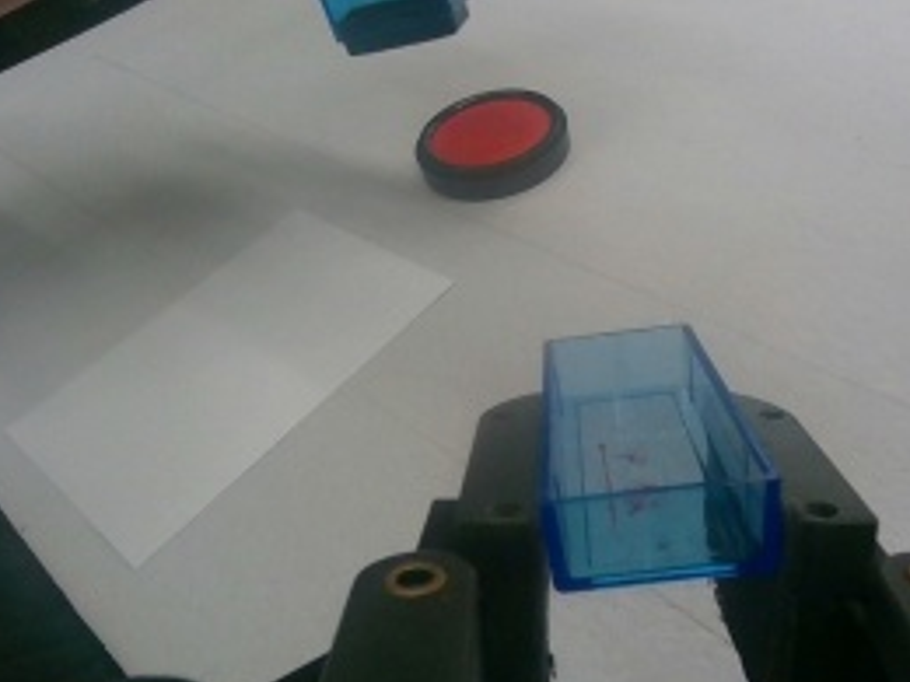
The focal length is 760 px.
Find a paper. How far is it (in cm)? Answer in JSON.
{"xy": [152, 428], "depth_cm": 27.6}
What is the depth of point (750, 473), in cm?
7.9
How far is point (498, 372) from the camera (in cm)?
26.3
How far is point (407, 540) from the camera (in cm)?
22.7
